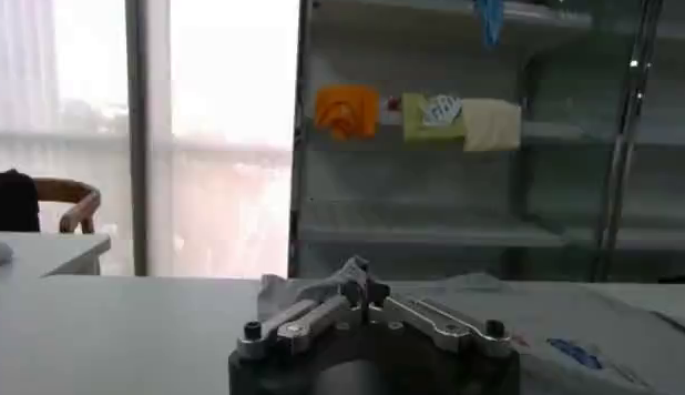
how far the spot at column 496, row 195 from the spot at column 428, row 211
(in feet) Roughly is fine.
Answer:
About 1 foot, straight-line.
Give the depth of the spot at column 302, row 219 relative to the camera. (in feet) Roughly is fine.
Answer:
That's 4 feet.
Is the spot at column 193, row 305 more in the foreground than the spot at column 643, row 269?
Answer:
Yes
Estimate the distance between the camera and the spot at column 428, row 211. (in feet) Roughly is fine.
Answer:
Estimated at 5 feet.
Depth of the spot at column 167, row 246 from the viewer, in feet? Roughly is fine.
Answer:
6 feet from the camera.
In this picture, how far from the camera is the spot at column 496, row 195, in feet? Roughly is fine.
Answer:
Around 5 feet.
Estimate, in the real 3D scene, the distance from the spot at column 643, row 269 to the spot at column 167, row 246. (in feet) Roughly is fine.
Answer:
About 7 feet.
